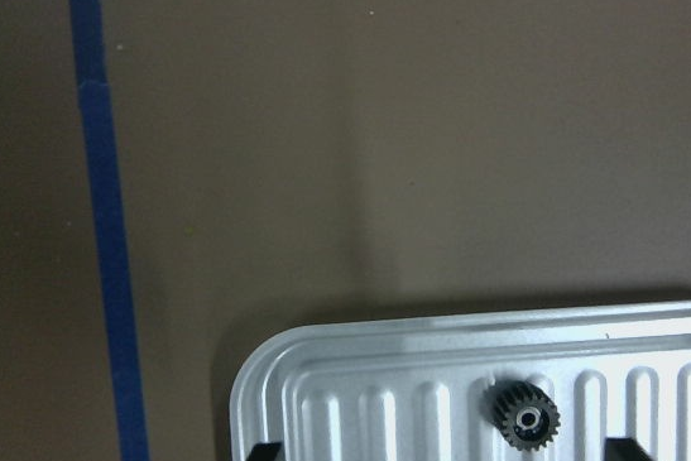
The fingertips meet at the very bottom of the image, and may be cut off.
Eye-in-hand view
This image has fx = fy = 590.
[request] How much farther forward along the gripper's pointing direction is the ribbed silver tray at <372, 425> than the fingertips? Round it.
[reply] 2 in
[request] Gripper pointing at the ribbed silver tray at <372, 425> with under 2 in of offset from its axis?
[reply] Yes
